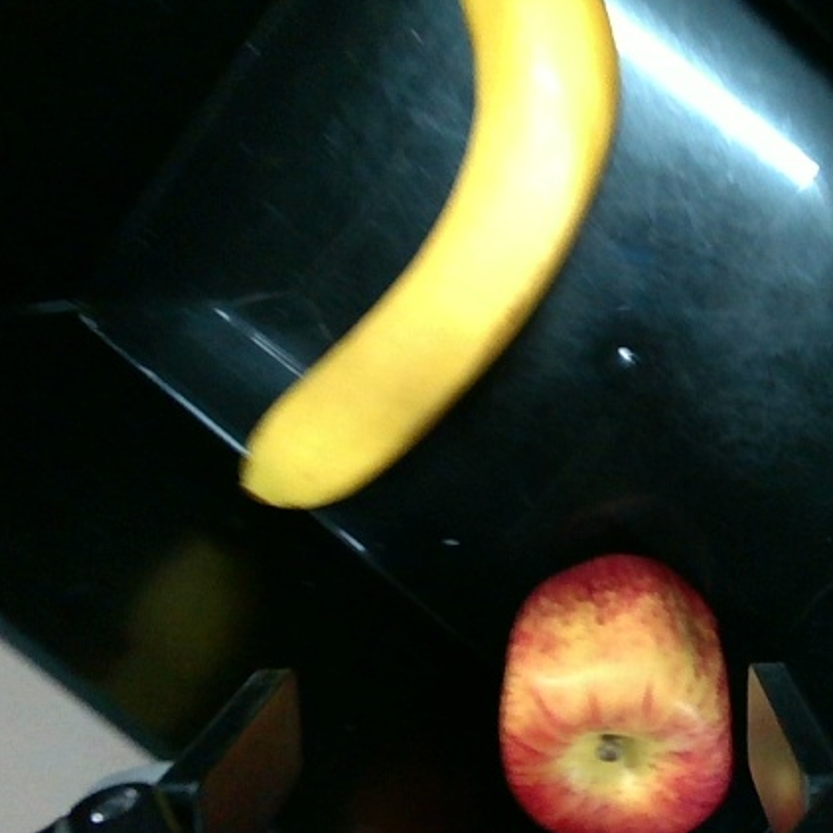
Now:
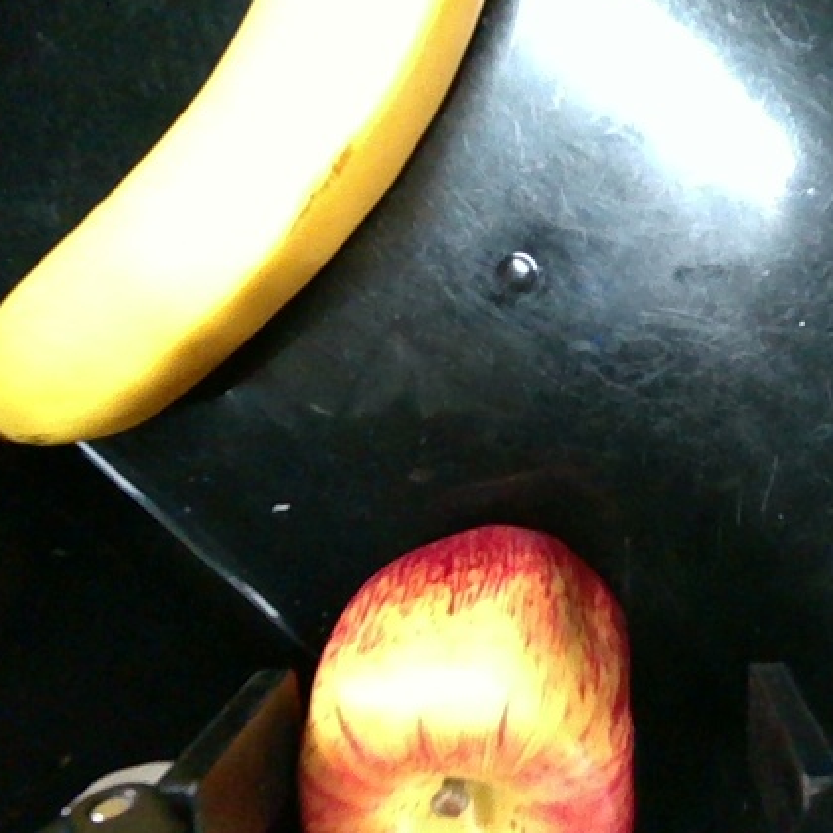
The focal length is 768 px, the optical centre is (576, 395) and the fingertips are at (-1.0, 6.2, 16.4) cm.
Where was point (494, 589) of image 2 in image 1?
[628, 605]
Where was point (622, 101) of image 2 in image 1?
[701, 238]
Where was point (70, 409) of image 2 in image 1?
[319, 486]
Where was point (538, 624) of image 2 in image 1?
[663, 630]
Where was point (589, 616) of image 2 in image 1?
[694, 622]
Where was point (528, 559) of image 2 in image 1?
[648, 582]
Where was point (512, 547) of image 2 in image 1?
[634, 573]
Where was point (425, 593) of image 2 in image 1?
[577, 608]
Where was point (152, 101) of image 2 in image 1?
[353, 251]
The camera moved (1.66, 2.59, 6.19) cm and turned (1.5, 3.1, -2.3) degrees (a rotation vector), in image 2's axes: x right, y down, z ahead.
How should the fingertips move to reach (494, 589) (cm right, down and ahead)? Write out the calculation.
Same point in image 1: (628, 605)
Lens distortion: small
Without the rotation = (628, 605) rotated by (-1.5, -3.1, 2.3) degrees = (578, 627)
Parallax in x = 578 - 494 = 84 px
Pixels from centre = 578 - 576 = 2 px
Depth = (focal length · move right - pixels from centre · move ahead) / parallax = (768 · 1.66 - 2 · 6.19) / 84 = (1274.88 - 12.38) / 84 = 1262.5 / 84 = 15.0 cm
Right of the camera = (x - centre x) · depth / focal length = (494 - 576) · 15.0 / 768 = -1.6 cm
Down from the camera = (y - centre y) · depth / focal length = (589 - 395) · 15.0 / 768 = 3.8 cm
From the fingertips = (right, down, depth) - fingertips = (-1.6, 3.8, 15.0) - (-1.0, 6.2, 16.4) = (-0.6, -2.4, -1.4) cm
Would closing now pinch that exact spot? no
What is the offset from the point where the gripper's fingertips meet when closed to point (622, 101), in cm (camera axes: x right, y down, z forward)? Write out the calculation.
Same point in image 1: (701, 238)
Lens distortion: small
Without the rotation = (701, 238) rotated by (-1.5, -3.1, 2.3) degrees = (664, 264)
Parallax in y = 264 - 101 = 163 px
Pixels from centre = 264 - 395 = -131 px
Depth = (focal length · move down - pixels from centre · move ahead) / parallax = (768 · 2.59 - (-131) · 6.19) / 163 = (1989.12 - (-810.89)) / 163 = 2800.01 / 163 = 17.2 cm
Right of the camera = (x - centre x) · depth / focal length = (622 - 576) · 17.2 / 768 = 1.0 cm
Down from the camera = (y - centre y) · depth / focal length = (101 - 395) · 17.2 / 768 = -6.6 cm
From the fingertips = (right, down, depth) - fingertips = (1.0, -6.6, 17.2) - (-1.0, 6.2, 16.4) = (2.0, -12.8, 0.8) cm
Would closing now pinch that exact spot? no
